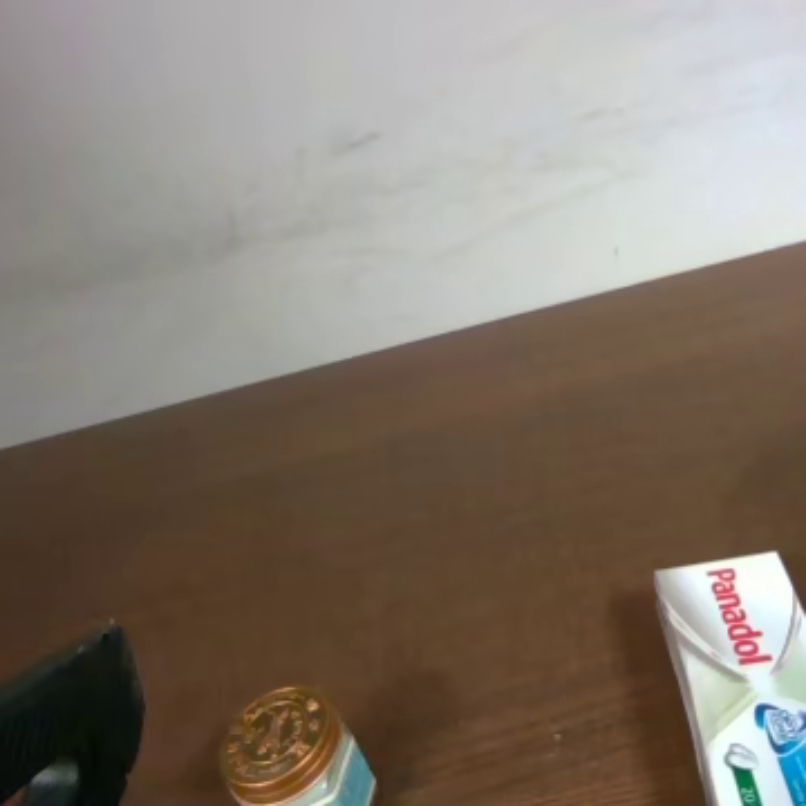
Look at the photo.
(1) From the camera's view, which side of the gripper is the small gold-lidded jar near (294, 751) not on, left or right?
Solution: right
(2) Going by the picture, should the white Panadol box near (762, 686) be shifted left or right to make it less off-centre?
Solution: left
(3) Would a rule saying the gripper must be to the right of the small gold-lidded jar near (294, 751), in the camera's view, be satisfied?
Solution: yes
